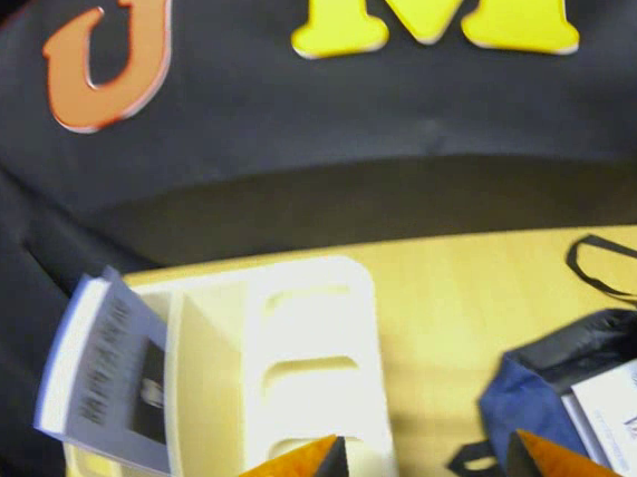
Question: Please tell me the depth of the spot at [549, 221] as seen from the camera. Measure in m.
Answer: 0.529

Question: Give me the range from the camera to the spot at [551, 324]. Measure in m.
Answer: 0.407

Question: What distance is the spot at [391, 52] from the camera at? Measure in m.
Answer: 0.407

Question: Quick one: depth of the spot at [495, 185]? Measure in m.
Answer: 0.501

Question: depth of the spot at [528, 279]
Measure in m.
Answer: 0.480

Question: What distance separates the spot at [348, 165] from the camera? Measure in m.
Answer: 0.522

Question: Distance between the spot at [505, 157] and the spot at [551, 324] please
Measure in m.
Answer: 0.290

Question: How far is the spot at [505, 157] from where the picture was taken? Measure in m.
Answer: 0.462

